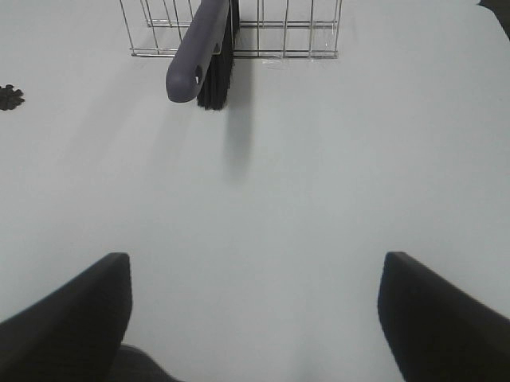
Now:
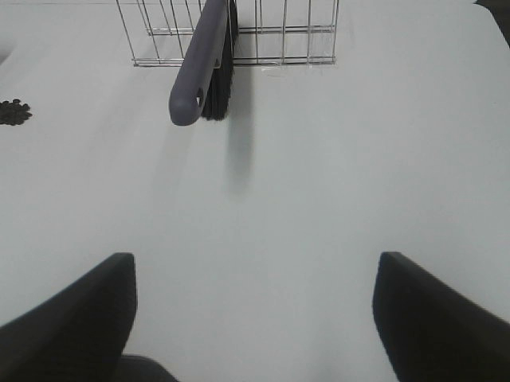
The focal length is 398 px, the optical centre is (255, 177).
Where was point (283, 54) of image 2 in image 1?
[284, 47]
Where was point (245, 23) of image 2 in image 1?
[246, 17]
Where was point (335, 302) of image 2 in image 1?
[335, 295]
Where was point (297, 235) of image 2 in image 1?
[296, 227]
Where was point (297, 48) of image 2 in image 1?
[299, 43]
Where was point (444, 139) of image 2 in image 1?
[448, 134]
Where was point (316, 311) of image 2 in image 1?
[315, 304]
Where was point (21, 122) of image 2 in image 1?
[12, 108]
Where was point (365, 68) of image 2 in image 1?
[368, 63]
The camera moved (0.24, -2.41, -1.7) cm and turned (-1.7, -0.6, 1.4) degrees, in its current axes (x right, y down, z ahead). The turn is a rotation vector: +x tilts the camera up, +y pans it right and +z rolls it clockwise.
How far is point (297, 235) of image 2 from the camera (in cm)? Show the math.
In image 1: (296, 227)
Lens distortion: small
With the camera's turn undone = (296, 227) rotated by (1.7, 0.6, -1.4) degrees = (301, 214)
Parallax in y = 214 - 235 = -21 px
Pixels from centre = 214 - 177 = 37 px
Depth = (focal length * move down - pixels from centre * move ahead) / parallax = (398 * (-2.41) - 37 * (-1.7)) / (-21) = (-959.18 - (-62.9)) / (-21) = -896.28 / (-21) = 42.7 cm
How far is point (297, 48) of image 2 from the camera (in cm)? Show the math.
In image 1: (299, 43)
Lens distortion: small
With the camera's turn undone = (299, 43) rotated by (1.7, 0.6, -1.4) degrees = (300, 28)
Parallax in y = 28 - 48 = -20 px
Pixels from centre = 28 - 177 = -149 px
Depth = (focal length * move down - pixels from centre * move ahead) / parallax = (398 * (-2.41) - (-149) * (-1.7)) / (-20) = (-959.18 - 253.3) / (-20) = -1212.48 / (-20) = 60.6 cm
